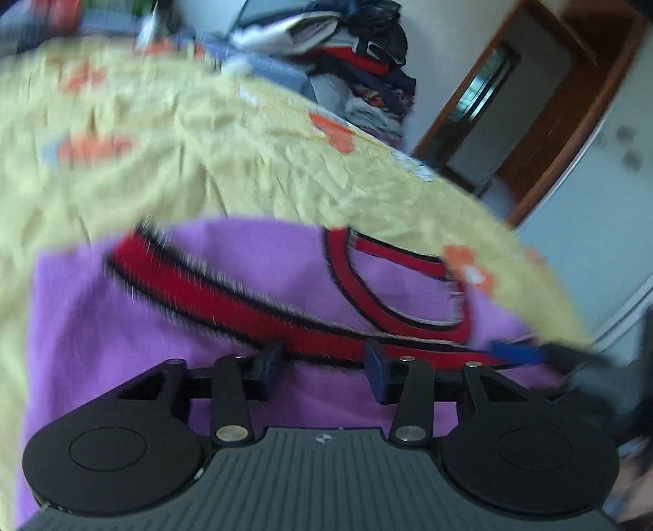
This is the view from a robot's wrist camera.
Ranking the spot at column 180, row 51 and the yellow flowered bedsheet near column 244, row 163 by depth, the farther comes out as the spot at column 180, row 51.
The spot at column 456, row 262 sits 35.2 centimetres from the camera.
Of the spot at column 238, row 240 and the spot at column 493, row 105, nearest the camera position is the spot at column 238, row 240.
The depth of the spot at column 228, row 338 is 13.7 centimetres.
The estimated depth of the spot at column 288, row 84 from the camera is 68.9 centimetres.
Seen from the camera, the spot at column 154, row 282 lies at a depth of 13.5 centimetres.
Measured in 3D, the distance from the spot at column 180, row 51 to the yellow flowered bedsheet near column 244, row 163 is 51.2 centimetres.
distance from the spot at column 493, row 105 to the spot at column 238, row 240 is roughly 408.8 centimetres
